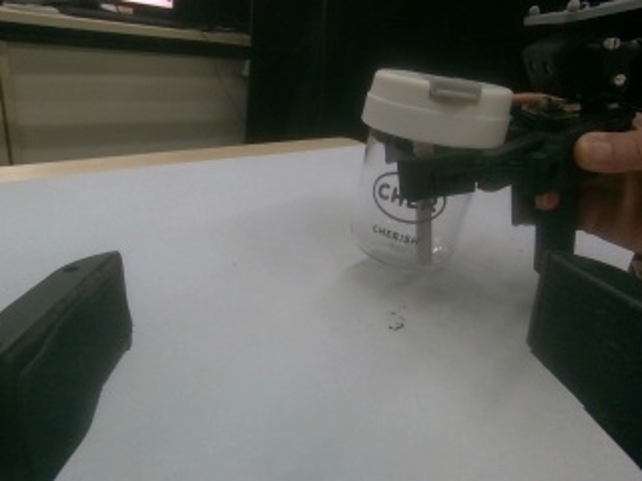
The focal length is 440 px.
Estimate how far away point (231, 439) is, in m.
0.18
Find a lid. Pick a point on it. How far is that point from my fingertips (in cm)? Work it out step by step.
Where the fingertips would meet: pixel (322, 269), depth ≈ 11.4 cm
Lid: pixel (442, 111), depth ≈ 22.8 cm
Forward = object depth - fingertip depth = 22.8 - 11.4 = 11.4 cm
Right of the fingertips ≈ 7.3 cm
Down from the fingertips ≈ -7.6 cm
Distance = sqrt(forward^2 + right^2 + down^2) = sqrt(11.4^2 + 7.3^2 + (-7.6)^2) = 15.5 cm
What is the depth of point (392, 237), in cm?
27.2
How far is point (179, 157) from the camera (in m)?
0.55
